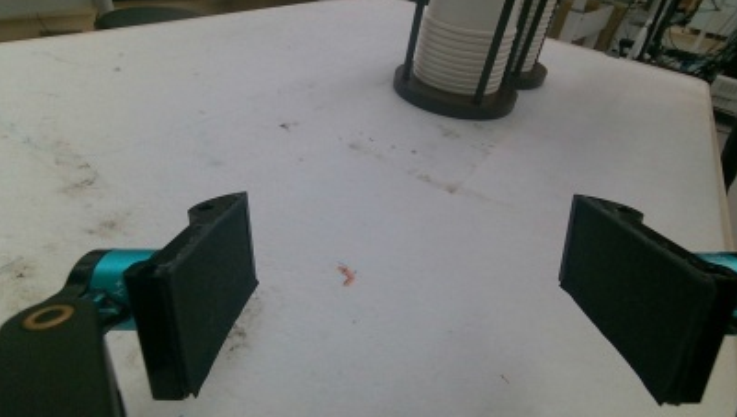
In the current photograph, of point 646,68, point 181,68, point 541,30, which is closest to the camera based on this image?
point 181,68

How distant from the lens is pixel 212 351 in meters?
0.080

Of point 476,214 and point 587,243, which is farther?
point 476,214

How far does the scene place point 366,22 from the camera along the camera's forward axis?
0.528 m

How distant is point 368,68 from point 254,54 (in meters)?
0.108

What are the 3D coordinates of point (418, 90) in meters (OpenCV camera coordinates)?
(0.040, -0.095, 0.321)

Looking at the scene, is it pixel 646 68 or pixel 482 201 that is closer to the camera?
pixel 482 201

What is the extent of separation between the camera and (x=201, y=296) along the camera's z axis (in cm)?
7.6

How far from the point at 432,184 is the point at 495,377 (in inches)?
4.78

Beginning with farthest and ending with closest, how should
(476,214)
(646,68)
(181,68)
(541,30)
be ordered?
(646,68)
(541,30)
(181,68)
(476,214)

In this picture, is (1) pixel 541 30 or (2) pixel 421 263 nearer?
(2) pixel 421 263

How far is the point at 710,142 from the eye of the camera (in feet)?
1.130

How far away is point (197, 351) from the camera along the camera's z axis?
7.4 centimetres

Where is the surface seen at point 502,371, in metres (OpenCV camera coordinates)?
(0.048, 0.059, 0.143)

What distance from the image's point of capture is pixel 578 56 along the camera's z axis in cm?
53.0

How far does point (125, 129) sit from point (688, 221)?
34.7 cm

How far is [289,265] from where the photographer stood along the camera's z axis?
172 mm

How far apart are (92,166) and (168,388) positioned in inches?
7.37

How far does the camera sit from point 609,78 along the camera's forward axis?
0.468m

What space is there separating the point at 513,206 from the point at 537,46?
0.235 metres

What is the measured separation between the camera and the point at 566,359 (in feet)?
0.493

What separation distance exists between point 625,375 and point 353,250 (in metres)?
0.118

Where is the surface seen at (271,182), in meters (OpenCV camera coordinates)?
(-0.053, -0.014, 0.218)
